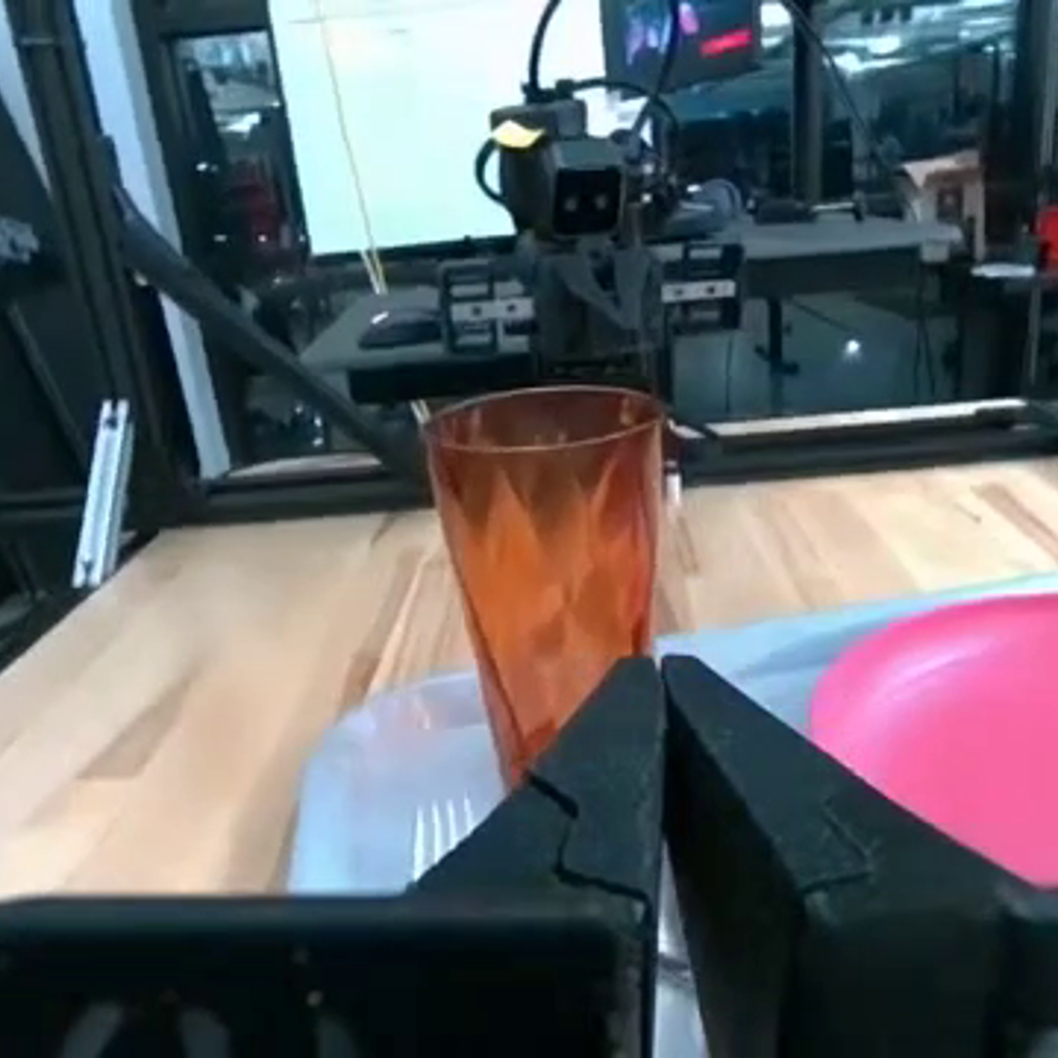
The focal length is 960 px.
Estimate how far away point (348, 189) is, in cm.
291.1
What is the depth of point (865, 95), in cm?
330.2
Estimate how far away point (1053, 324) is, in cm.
335.0
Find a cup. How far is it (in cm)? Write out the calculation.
Position in the image: (545, 568)
Endpoints: (462, 599), (658, 560)
Size in the image = sqrt((658 - 462)^2 + (599 - 560)^2) = 200 px
Actual size ≈ 7.1 cm
Distance from the camera = focal length * actual size / size in the image = 960 * 7.1 / 200 = 34.1 cm
